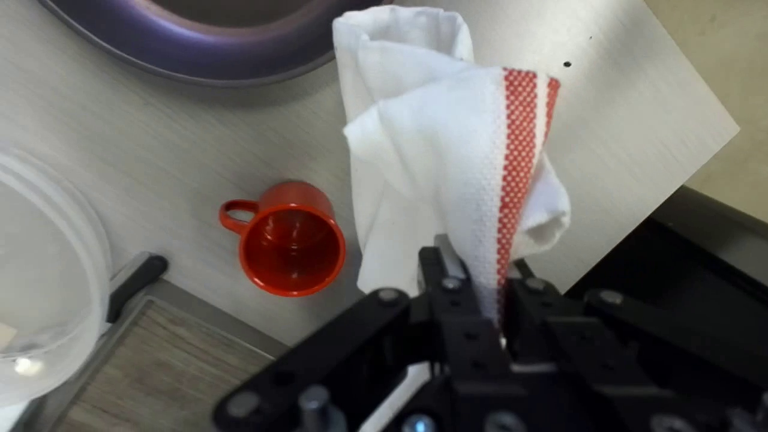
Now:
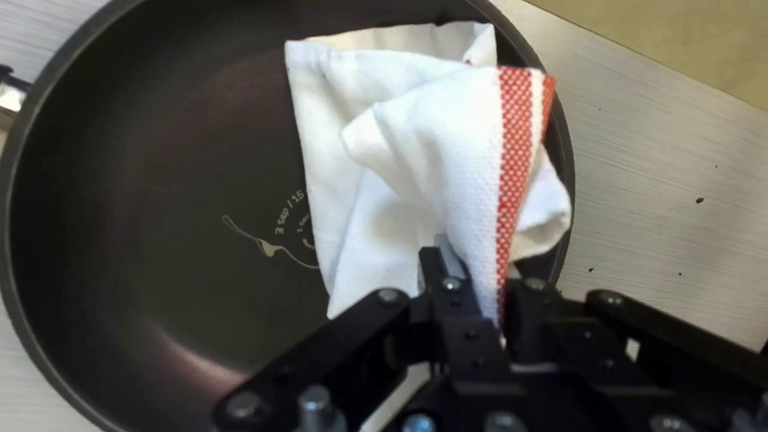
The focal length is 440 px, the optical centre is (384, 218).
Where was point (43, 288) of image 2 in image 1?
out of view
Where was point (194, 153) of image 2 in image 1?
out of view
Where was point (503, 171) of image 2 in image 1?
moved
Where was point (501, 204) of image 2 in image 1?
moved
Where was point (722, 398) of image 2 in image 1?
on the gripper
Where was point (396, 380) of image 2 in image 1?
on the gripper
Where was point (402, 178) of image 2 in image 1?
moved
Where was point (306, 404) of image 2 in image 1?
on the gripper
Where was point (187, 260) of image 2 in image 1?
out of view
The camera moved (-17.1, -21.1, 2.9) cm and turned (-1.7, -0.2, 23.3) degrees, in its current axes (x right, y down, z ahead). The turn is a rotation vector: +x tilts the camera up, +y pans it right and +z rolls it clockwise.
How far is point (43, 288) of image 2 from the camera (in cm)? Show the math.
Same point in image 1: out of view, so can't triangulate
Depth: about 23.2 cm
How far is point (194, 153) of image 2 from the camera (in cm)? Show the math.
Same point in image 1: out of view, so can't triangulate
Depth: about 25.7 cm
